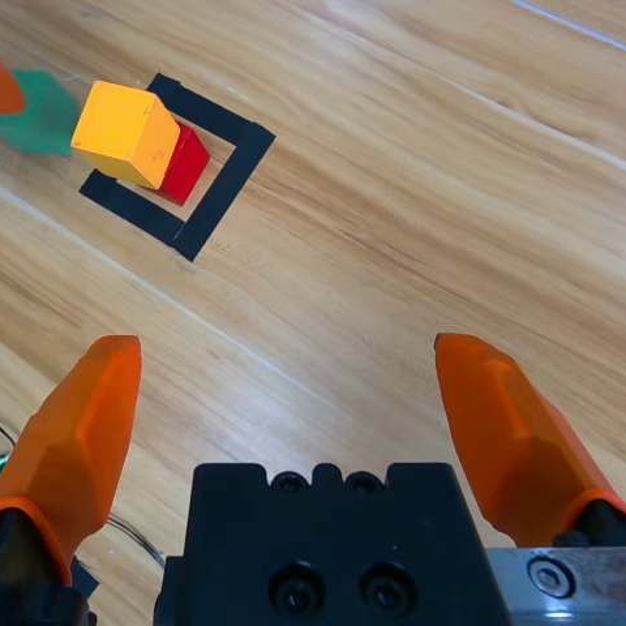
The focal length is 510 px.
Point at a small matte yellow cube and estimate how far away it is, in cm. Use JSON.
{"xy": [125, 133], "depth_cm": 27.2}
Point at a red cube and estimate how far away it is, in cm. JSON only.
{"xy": [188, 162], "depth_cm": 32.4}
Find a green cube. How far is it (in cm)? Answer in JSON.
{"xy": [41, 129], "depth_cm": 33.3}
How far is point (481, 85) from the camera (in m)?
0.325
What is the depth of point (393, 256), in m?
0.320
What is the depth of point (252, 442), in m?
0.319
